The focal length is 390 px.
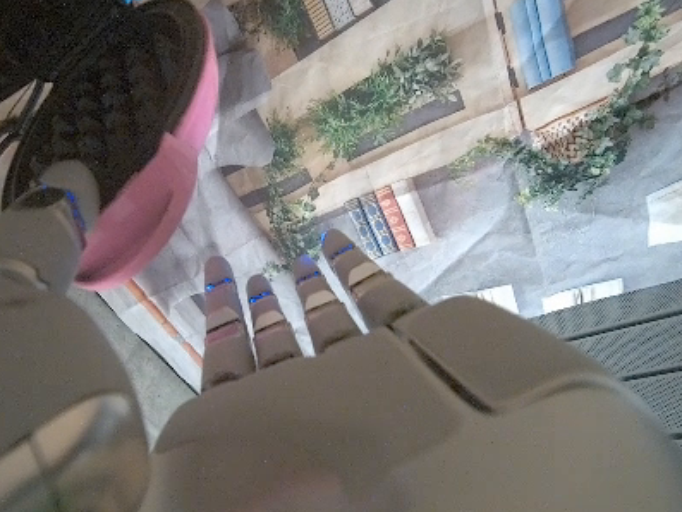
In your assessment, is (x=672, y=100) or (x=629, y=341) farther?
(x=629, y=341)

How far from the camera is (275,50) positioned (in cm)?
63.7

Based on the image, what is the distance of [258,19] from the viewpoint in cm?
62.0

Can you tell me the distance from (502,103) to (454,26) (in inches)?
5.34

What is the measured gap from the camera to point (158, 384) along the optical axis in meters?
1.119

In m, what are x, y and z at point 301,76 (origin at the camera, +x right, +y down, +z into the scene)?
(-0.073, -0.280, 0.657)

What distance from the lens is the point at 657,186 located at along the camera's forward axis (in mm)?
725

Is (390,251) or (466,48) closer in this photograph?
(466,48)

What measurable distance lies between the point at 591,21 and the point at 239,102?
0.537 meters

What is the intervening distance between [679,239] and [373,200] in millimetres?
508

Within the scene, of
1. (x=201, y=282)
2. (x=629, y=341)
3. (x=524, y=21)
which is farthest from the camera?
(x=629, y=341)

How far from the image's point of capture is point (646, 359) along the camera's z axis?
59.37 inches

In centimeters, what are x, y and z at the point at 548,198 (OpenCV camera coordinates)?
(34.6, -9.0, 74.5)

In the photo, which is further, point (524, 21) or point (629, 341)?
point (629, 341)

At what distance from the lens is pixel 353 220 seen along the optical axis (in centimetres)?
80.9

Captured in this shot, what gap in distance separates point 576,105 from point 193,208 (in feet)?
2.377

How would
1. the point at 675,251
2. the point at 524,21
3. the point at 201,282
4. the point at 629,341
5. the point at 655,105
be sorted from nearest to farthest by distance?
the point at 524,21 < the point at 655,105 < the point at 675,251 < the point at 201,282 < the point at 629,341

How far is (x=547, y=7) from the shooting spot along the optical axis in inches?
23.67

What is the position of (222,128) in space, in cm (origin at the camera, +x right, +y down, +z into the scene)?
(-24.4, -23.7, 74.9)

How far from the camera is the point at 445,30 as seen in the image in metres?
0.621

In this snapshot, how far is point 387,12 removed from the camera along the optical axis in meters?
0.612

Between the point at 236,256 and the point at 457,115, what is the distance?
1.809 feet

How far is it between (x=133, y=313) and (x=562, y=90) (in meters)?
1.091
